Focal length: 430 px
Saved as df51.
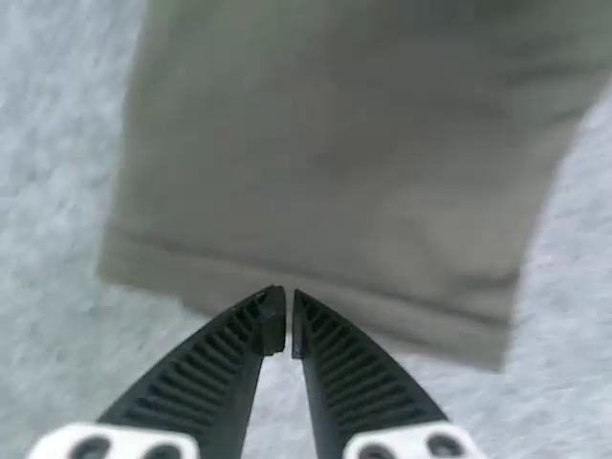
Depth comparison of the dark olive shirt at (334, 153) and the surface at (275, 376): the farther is the surface at (275, 376).
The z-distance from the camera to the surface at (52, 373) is 7.7 inches.
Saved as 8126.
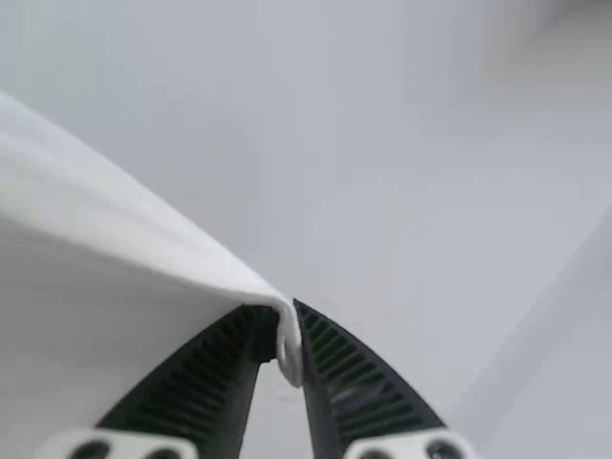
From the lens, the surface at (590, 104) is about 14.3 inches away.
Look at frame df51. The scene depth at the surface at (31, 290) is 7.1 inches.
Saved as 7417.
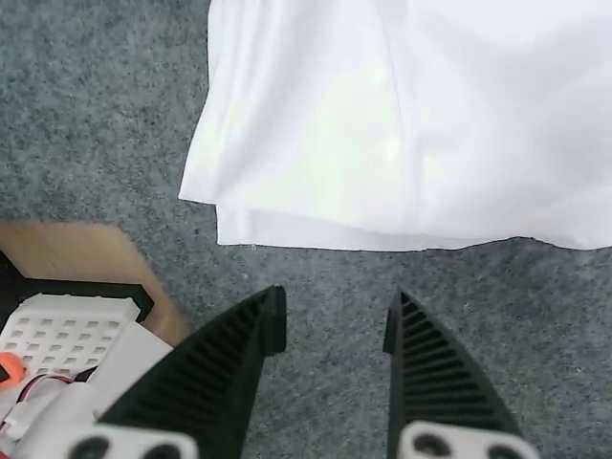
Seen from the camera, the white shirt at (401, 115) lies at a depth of 7.8 inches.
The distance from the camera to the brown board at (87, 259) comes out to 8.7 inches.
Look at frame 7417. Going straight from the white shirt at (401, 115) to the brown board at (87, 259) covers 6.7 inches.
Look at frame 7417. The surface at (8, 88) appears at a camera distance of 7.3 inches.
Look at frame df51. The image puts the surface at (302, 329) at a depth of 4.7 inches.
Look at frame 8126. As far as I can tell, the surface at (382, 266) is 13.4 inches from the camera.
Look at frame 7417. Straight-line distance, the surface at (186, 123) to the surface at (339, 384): 6.6 inches.
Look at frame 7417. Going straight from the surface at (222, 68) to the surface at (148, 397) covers 5.7 inches.
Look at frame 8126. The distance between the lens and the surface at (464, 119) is 14.1 inches.
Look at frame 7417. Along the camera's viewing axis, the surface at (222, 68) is 7.3 inches out.
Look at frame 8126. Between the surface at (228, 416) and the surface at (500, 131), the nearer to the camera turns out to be the surface at (228, 416).
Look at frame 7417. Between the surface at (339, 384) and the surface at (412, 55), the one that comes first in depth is the surface at (412, 55).
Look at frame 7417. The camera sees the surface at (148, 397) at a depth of 3.4 inches.
